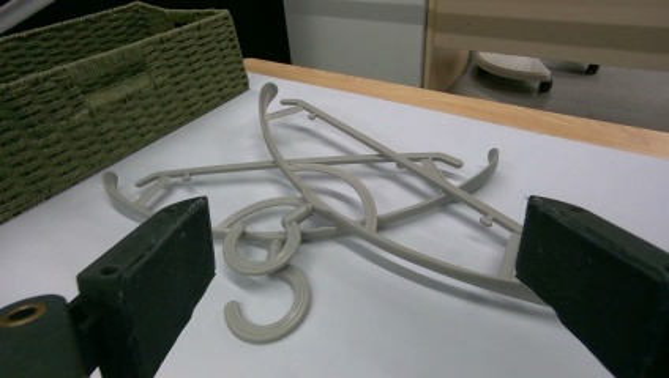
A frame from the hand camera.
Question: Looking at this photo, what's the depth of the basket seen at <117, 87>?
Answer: It's about 16.4in away.

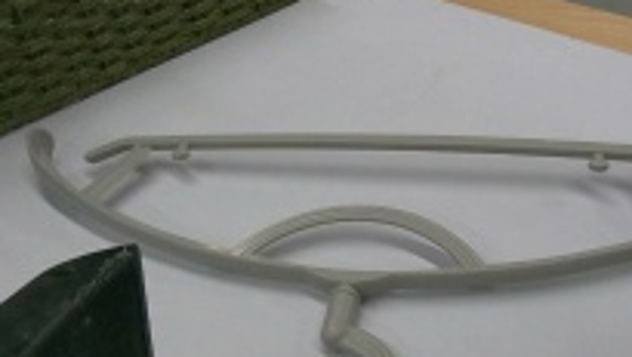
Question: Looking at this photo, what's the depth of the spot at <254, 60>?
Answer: It's about 19.8in away.

